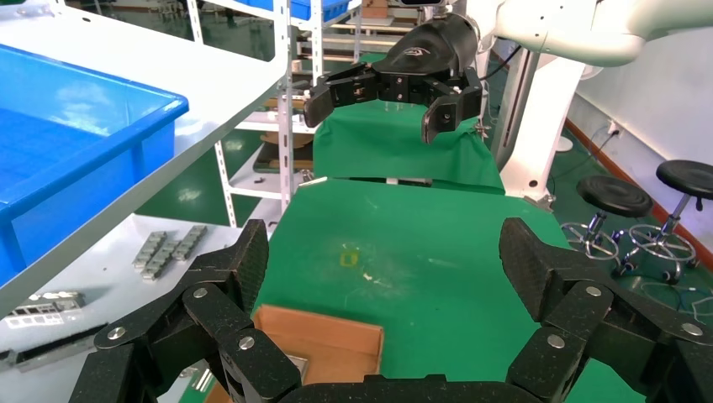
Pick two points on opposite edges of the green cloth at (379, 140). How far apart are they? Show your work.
Real size ≈ 63.6 cm
Opposite edges: (315, 134), (489, 152)
Size in the image = √((489 − 315)² + (152 − 134)²) = 175 px
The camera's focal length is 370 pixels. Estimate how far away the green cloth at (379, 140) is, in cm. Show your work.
Distance from the camera = focal length × real size ÷ size in the image = 370 × 63.6 ÷ 175 = 134.5 cm
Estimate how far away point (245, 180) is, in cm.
176.3
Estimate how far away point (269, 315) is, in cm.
51.0
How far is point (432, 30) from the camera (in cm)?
36.7
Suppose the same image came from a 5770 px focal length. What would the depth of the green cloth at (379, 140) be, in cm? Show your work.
Distance from the camera = focal length × real size ÷ size in the image = 5770 × 63.6 ÷ 175 = 2097.0 cm
